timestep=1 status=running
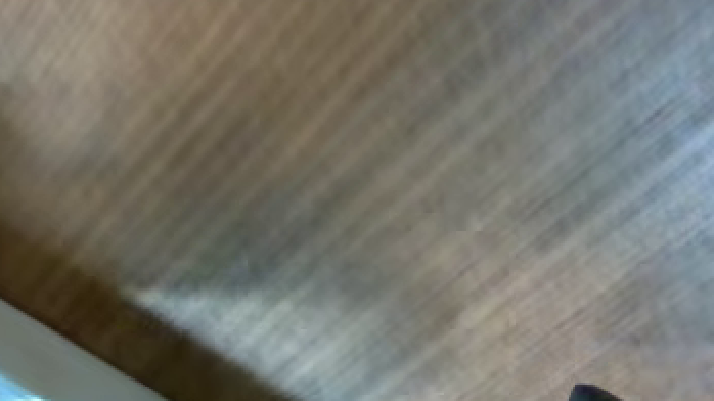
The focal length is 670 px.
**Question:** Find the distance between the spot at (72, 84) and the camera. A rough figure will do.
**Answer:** roughly 10 centimeters

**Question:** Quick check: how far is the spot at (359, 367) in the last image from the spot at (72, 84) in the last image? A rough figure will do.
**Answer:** roughly 7 centimeters

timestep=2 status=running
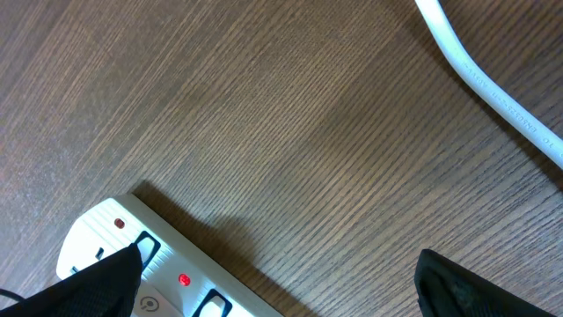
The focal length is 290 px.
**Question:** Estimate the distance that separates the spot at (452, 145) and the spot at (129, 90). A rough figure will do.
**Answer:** roughly 20 centimeters

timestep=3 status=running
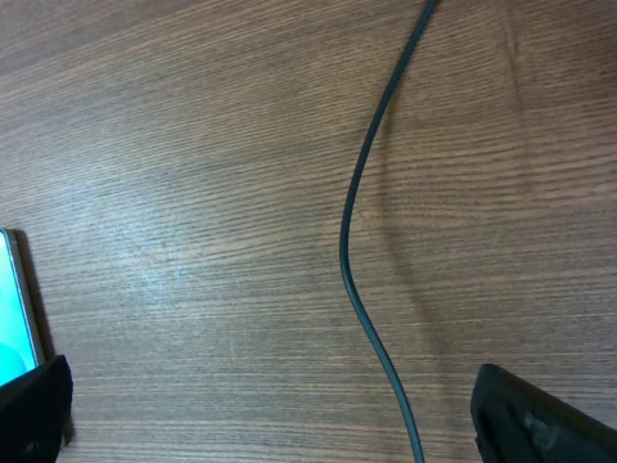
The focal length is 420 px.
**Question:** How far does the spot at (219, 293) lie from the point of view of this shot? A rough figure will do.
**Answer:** roughly 22 centimeters

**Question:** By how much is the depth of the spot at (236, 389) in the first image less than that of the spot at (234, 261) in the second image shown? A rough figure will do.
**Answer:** 5 centimeters

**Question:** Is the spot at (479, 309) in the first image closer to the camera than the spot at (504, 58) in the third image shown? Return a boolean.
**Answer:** true

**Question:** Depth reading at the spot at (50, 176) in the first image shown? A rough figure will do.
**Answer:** roughly 11 centimeters

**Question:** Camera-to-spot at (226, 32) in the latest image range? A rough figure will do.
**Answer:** roughly 23 centimeters

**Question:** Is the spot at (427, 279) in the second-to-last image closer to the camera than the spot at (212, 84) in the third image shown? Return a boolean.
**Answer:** true

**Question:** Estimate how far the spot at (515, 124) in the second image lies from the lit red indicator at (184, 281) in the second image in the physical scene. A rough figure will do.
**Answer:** roughly 18 centimeters

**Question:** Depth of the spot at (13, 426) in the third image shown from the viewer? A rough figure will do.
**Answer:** roughly 7 centimeters

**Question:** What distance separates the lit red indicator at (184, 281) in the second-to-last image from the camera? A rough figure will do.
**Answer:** roughly 16 centimeters

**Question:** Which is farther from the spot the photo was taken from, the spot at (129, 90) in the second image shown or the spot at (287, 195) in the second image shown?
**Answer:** the spot at (129, 90) in the second image shown

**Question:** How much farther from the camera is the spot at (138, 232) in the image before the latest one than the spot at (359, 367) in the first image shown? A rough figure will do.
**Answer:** 5 centimeters

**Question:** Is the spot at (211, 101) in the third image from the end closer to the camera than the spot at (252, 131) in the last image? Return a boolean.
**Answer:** true

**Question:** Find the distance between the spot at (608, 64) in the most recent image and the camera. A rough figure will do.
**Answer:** roughly 19 centimeters

